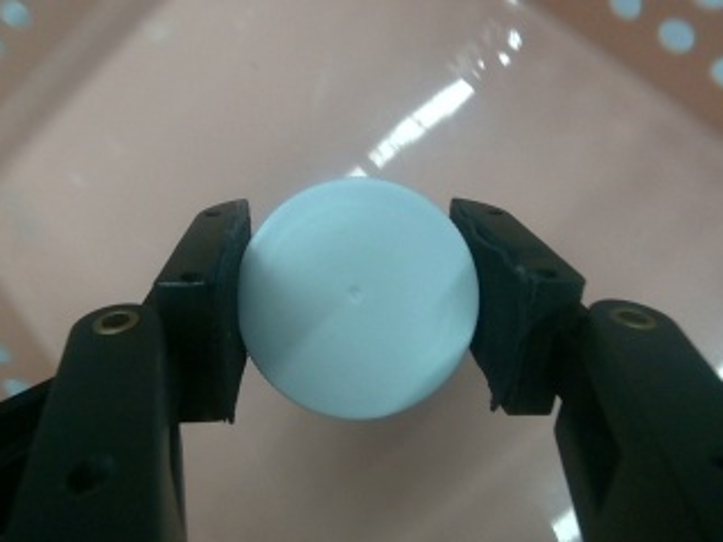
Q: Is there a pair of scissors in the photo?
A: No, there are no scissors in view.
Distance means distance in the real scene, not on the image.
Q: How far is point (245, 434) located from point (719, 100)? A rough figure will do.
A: 0.16 metres
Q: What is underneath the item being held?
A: A shiny, pale pinkish surface is under it.
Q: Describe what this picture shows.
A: A dark two-fingered gripper holds a pale, round, flat-topped object above a shiny pinkish surface, with perforated orange-brown sides at the corners.
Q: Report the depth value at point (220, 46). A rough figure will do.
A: 0.17 metres
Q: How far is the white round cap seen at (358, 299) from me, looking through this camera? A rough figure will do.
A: 0.07 metres
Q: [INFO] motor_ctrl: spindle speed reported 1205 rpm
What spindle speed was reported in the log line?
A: 1205 rpm
